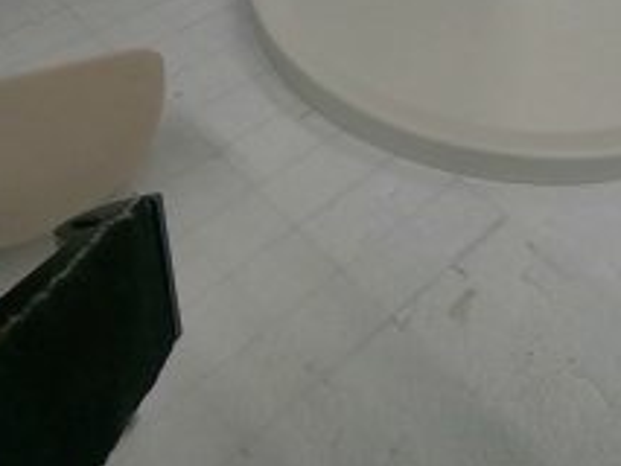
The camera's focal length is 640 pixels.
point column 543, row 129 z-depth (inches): 7.3
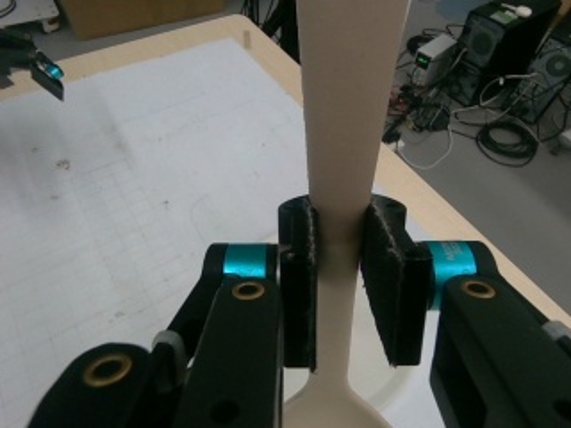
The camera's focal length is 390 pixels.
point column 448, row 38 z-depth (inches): 65.4
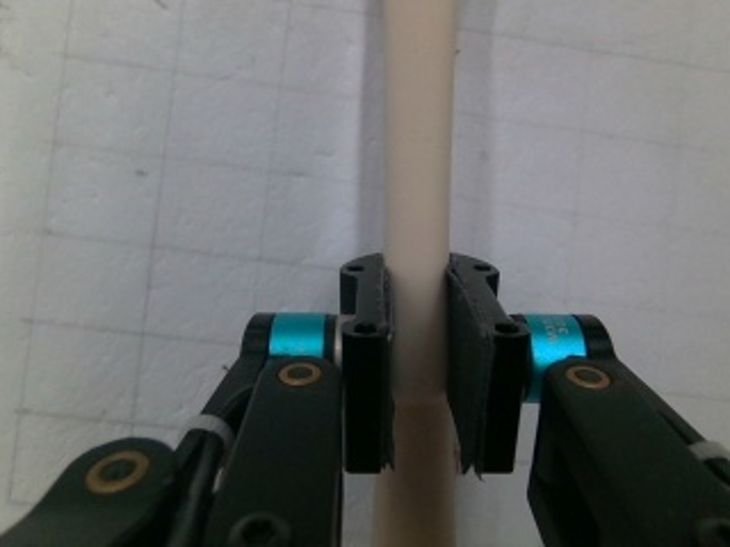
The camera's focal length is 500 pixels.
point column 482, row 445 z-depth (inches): 2.9
